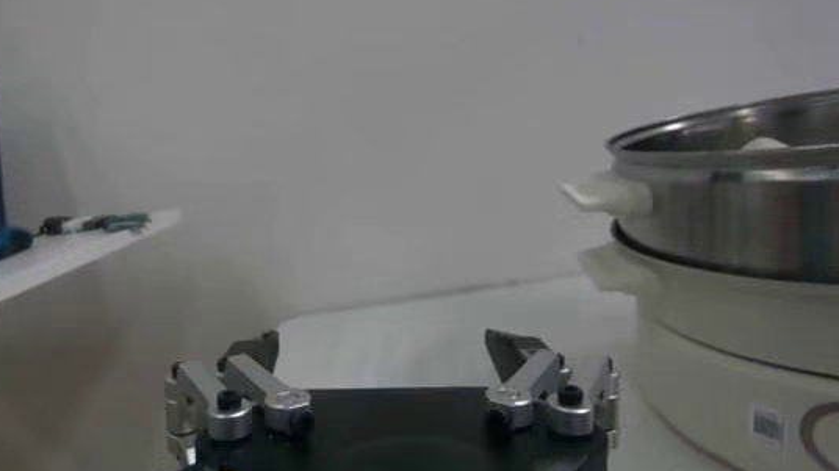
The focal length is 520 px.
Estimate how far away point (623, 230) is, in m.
0.399
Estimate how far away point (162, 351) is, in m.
0.880
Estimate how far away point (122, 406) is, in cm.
91.1
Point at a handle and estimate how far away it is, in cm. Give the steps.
Pixel: (611, 194)
Edge pixels: (564, 193), (650, 193)
Span in pixels = 650 - 564 = 86 px
Physical span ≈ 6.3 cm
Depth = focal length * physical span / span in pixels = 520 * 6.3 / 86 = 38.1 cm
